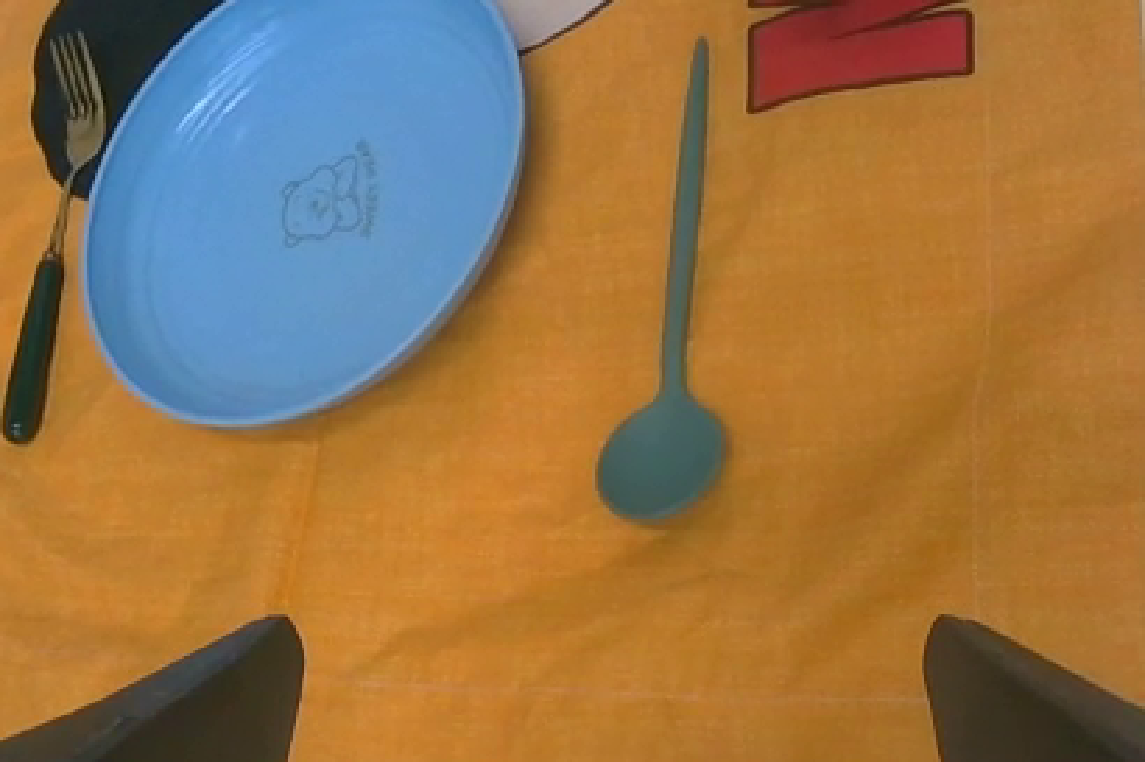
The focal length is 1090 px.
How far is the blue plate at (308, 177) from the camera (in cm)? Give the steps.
Real span ~ 19.7 cm
Edge pixels: (119, 376), (490, 5)
Span in the image = sqrt((490 - 119)**2 + (376 - 5)**2) = 525 px
Distance from the camera = focal length * real span / span in the image = 1090 * 19.7 / 525 = 40.9 cm
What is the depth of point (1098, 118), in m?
0.32
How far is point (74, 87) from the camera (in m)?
0.51
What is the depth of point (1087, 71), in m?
0.33
